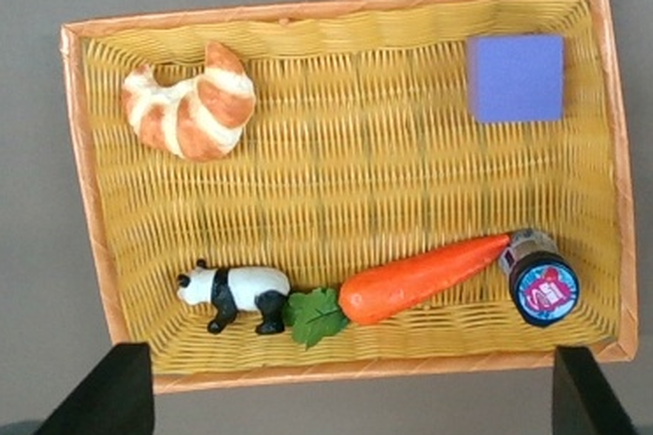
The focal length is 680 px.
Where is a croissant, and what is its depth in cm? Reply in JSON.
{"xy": [192, 120], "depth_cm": 50.3}
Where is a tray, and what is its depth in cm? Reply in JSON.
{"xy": [364, 165], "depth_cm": 55.4}
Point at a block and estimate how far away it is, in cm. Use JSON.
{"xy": [516, 81], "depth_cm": 48.2}
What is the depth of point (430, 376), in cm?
57.8
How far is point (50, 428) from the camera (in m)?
0.116
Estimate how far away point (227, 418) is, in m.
0.584
